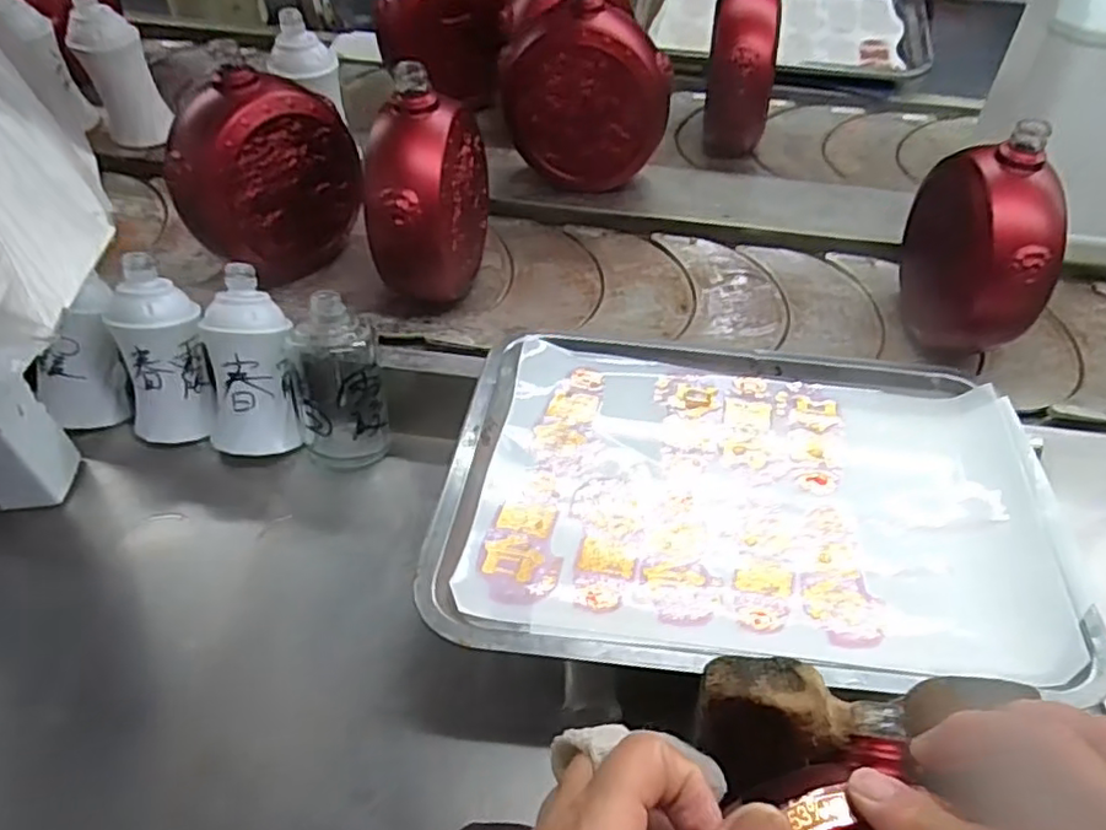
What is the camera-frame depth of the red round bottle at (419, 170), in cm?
53.8
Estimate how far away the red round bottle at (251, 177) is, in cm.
55.0
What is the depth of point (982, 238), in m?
0.503
